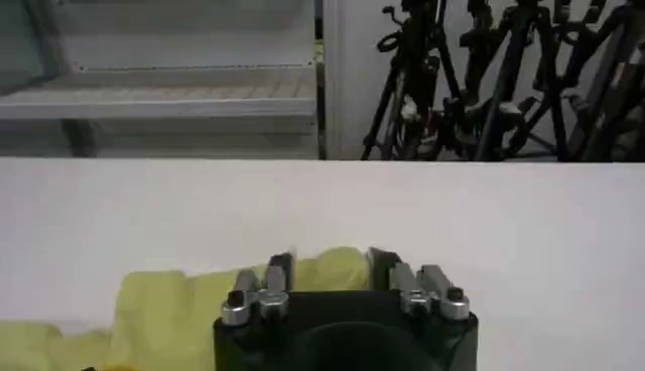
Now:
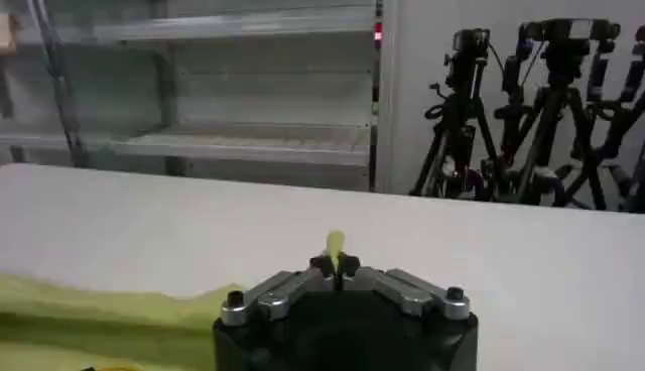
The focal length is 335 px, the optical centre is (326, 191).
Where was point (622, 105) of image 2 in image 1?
[586, 27]
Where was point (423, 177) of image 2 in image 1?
[378, 120]
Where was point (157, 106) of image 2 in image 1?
[32, 50]
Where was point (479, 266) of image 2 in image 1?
[511, 283]
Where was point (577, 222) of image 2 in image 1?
[608, 183]
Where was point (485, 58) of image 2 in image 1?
out of view
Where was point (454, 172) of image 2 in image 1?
[415, 116]
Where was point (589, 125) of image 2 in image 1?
[555, 51]
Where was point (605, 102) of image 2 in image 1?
[570, 23]
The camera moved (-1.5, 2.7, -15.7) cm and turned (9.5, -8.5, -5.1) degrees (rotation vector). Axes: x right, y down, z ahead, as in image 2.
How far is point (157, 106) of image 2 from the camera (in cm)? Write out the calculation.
In image 1: (32, 50)
Lens distortion: small
Without the rotation = (32, 50) rotated by (-9.5, 8.5, 5.1) degrees = (132, 103)
Shift in x = 132 - 157 = -25 px
Pixels from centre = 132 - 326 = -194 px
Depth = (focal length · move right - pixels from centre · move ahead) / shift = (335 · (-1.5) - (-194) · (-15.7)) / (-25) = (-502.5 - 3045.8) / (-25) = -3548.3 / (-25) = 141.9 cm
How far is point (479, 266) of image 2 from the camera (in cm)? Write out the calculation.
In image 1: (511, 283)
Lens distortion: small
Without the rotation = (511, 283) rotated by (-9.5, 8.5, 5.1) degrees = (586, 382)
Shift in y = 382 - 266 = 116 px
Pixels from centre = 382 - 191 = 191 px
Depth = (focal length · move down - pixels from centre · move ahead) / shift = (335 · 2.7 - 191 · (-15.7)) / 116 = (904.5 - (-2998.7)) / 116 = 3903.2 / 116 = 33.6 cm
